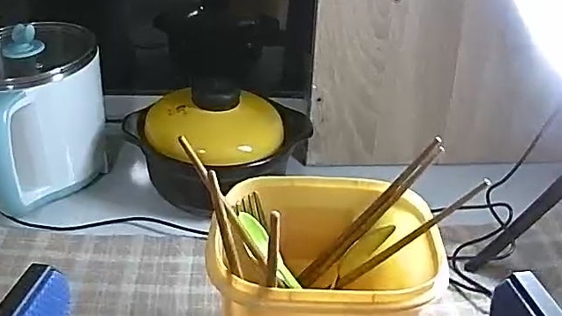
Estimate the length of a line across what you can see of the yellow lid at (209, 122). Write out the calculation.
Real span ≈ 14.2 cm
Endpoints: (145, 119), (283, 127)
Span in pixels = √((283 − 145)² + (127 − 119)²) = 138 px
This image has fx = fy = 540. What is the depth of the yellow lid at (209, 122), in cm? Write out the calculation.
Distance = focal length × real span ÷ span in pixels = 540 × 14.2 ÷ 138 = 55.6 cm
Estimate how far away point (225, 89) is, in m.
0.545
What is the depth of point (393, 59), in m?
0.607
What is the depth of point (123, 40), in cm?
69.0
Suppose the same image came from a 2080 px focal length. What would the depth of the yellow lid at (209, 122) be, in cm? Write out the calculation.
Distance = focal length × real span ÷ span in pixels = 2080 × 14.2 ÷ 138 = 214.0 cm
